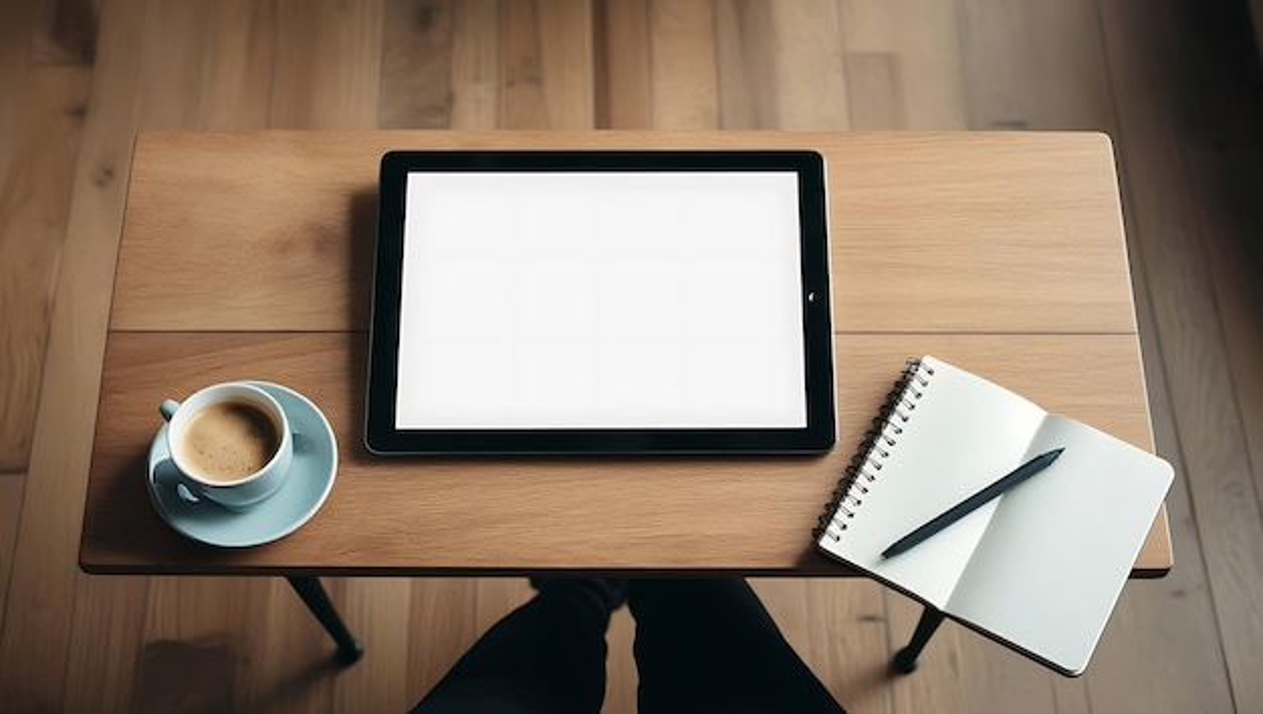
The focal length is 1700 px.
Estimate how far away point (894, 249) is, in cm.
114.6
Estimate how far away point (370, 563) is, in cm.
107.7
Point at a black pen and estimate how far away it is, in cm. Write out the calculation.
Position in the image: (973, 503)
Edge pixels: (882, 555), (1064, 448)
Span in pixels = √((1064 − 882)² + (555 − 448)²) = 211 px
True span ≈ 13.3 cm
Distance from the camera = focal length × true span ÷ span in pixels = 1700 × 13.3 ÷ 211 = 107.2 cm
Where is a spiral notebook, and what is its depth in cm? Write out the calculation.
Position in the image: (1009, 539)
Edge pixels: (860, 446), (1126, 575)
Span in pixels = √((1126 − 860)² + (575 − 446)²) = 296 px
True span ≈ 18.6 cm
Distance from the camera = focal length × true span ÷ span in pixels = 1700 × 18.6 ÷ 296 = 106.8 cm
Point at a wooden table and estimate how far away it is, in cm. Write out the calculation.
Position in the image: (307, 317)
Edge pixels: (105, 382), (1130, 309)
Span in pixels = √((1130 − 105)² + (382 − 309)²) = 1028 px
True span ≈ 68.2 cm
Distance from the camera = focal length × true span ÷ span in pixels = 1700 × 68.2 ÷ 1028 = 112.8 cm
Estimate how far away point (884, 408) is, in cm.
110.6
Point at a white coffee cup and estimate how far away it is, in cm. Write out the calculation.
Position in the image: (228, 444)
Edge pixels: (168, 430), (291, 460)
Span in pixels = √((291 − 168)² + (460 − 430)²) = 127 px
True span ≈ 7.8 cm
Distance from the camera = focal length × true span ÷ span in pixels = 1700 × 7.8 ÷ 127 = 104.4 cm
